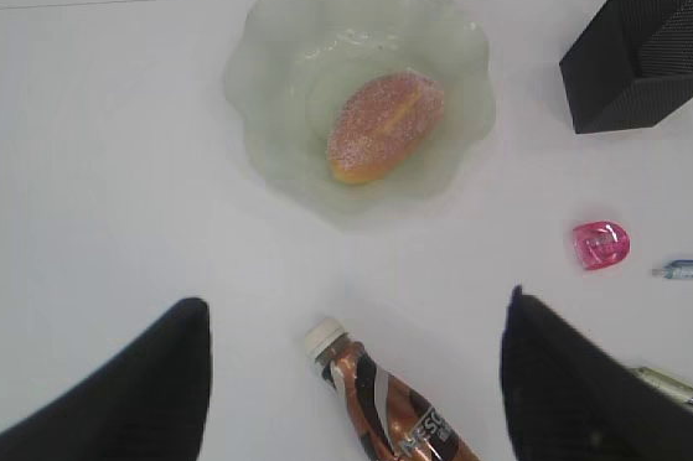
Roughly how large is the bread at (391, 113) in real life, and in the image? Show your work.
Actual span ≈ 10.9 cm
Edge pixels: (332, 173), (427, 78)
Apparent span = √((427 − 332)² + (173 − 78)²) = 134 px
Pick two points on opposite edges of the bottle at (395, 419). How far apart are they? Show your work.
Actual span ≈ 5.2 cm
Edge pixels: (363, 447), (421, 397)
Apparent span = √((421 − 363)² + (447 − 397)²) = 77 px
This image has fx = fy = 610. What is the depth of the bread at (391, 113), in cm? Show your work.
Distance from the camera = focal length × actual span / apparent span = 610 × 10.9 / 134 = 49.6 cm
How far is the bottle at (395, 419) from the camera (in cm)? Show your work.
Distance from the camera = focal length × actual span / apparent span = 610 × 5.2 / 77 = 41.2 cm
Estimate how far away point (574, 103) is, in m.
0.530
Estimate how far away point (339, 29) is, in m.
0.543
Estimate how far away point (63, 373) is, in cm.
46.8
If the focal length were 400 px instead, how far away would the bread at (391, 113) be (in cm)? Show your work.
Distance from the camera = focal length × actual span / apparent span = 400 × 10.9 / 134 = 32.5 cm
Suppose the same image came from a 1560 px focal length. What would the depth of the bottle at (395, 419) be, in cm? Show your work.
Distance from the camera = focal length × actual span / apparent span = 1560 × 5.2 / 77 = 105.4 cm
